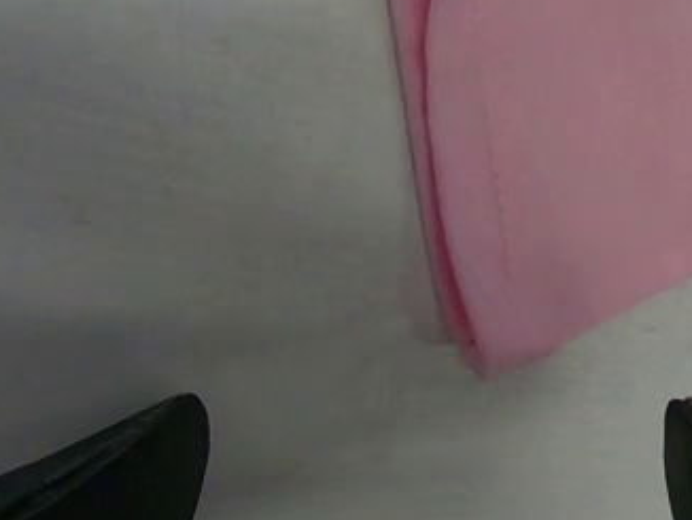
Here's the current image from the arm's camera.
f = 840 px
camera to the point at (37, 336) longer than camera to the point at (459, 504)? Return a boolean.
False

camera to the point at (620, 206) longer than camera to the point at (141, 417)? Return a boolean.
True

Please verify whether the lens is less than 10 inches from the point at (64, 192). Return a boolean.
True

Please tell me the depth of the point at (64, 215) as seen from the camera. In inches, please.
5.4

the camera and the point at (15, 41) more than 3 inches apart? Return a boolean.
True

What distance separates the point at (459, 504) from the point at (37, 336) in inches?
3.8

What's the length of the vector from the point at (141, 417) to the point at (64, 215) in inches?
1.3

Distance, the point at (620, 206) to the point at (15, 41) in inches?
4.7

